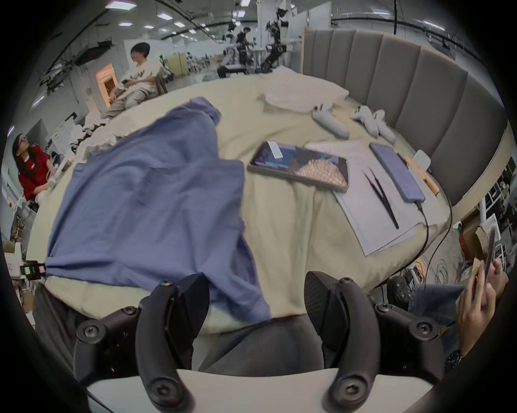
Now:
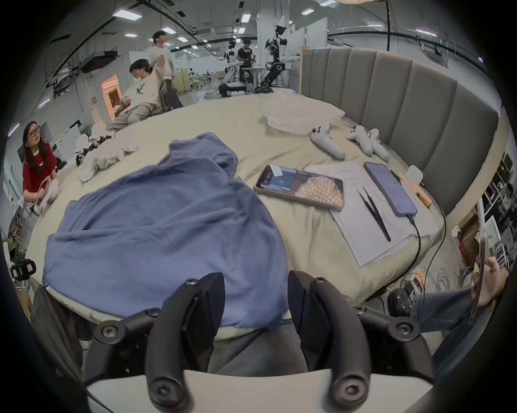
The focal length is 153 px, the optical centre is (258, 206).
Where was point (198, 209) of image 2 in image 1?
[188, 191]
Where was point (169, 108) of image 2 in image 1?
[166, 91]
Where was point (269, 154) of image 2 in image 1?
[267, 131]
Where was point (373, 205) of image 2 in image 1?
[380, 188]
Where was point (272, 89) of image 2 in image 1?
[272, 70]
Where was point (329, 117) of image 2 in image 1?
[332, 97]
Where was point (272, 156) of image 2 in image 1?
[270, 132]
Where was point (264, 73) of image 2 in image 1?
[264, 55]
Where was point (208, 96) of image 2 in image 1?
[206, 78]
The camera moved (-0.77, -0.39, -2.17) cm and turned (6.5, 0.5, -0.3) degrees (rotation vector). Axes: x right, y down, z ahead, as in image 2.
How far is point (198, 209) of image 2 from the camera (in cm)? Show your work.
Match in image 1: (188, 191)
Lens distortion: too large to triangulate
Depth ≈ 20.1 cm
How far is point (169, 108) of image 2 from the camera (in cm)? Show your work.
Match in image 1: (166, 91)
Lens distortion: too large to triangulate
Depth ≈ 122.2 cm
